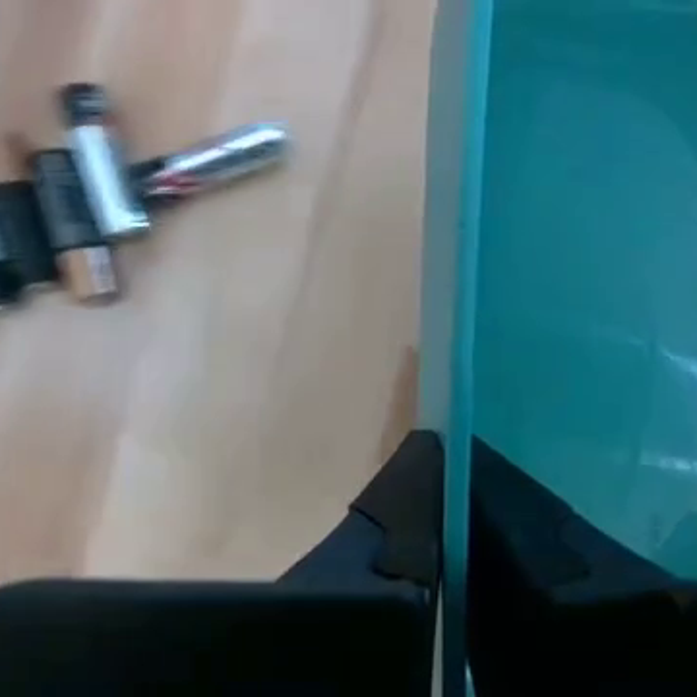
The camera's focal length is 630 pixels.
The real-world length of the battery at (x=246, y=151) comes to approximately 5.2 cm.
The true width of the battery at (x=246, y=151) is 1.4 cm.
Seen from the camera, the battery at (x=246, y=151) lies at a depth of 20.5 cm.
